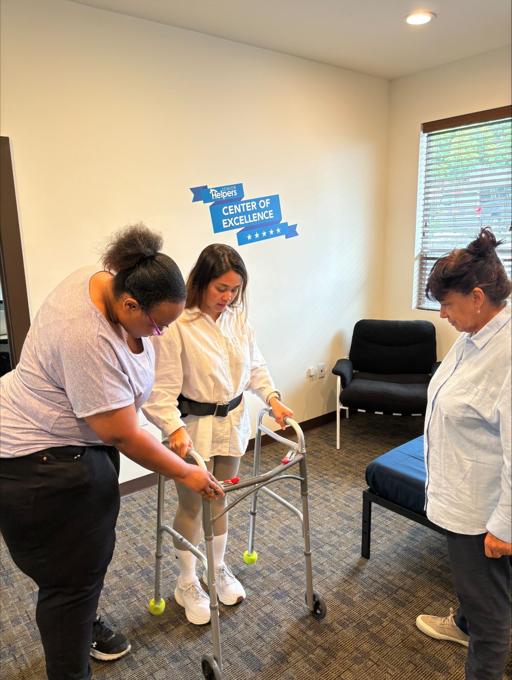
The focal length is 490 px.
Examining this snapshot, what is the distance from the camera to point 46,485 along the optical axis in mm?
1318

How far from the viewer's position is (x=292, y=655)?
1.85m

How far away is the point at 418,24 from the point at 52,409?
2.93 meters

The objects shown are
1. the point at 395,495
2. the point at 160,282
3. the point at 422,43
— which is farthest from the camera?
the point at 422,43

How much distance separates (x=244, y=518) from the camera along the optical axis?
9.11ft

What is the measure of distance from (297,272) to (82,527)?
2.69 m

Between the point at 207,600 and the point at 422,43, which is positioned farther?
the point at 422,43

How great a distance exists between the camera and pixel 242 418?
1.97 m

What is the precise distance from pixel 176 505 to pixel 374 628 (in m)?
1.35

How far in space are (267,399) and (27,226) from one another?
1.57 meters

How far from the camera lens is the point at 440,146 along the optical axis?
12.7 feet

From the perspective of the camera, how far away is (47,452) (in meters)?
1.32

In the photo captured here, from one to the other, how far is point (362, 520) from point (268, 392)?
88 centimetres

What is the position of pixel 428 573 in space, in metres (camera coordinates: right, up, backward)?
(0.81, -1.09, -2.30)

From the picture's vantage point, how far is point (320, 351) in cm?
402

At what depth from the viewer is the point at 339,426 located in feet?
12.0

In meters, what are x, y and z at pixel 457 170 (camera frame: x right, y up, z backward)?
(1.57, 1.32, -3.82)

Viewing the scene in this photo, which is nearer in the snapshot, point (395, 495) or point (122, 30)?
point (395, 495)

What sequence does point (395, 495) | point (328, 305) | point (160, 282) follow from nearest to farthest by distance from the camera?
point (160, 282) < point (395, 495) < point (328, 305)

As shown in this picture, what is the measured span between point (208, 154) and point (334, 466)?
7.31ft

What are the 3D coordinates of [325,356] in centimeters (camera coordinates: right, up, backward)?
(58, -13, -407)

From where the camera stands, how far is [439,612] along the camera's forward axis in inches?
80.7

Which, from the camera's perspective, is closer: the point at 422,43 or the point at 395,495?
the point at 395,495
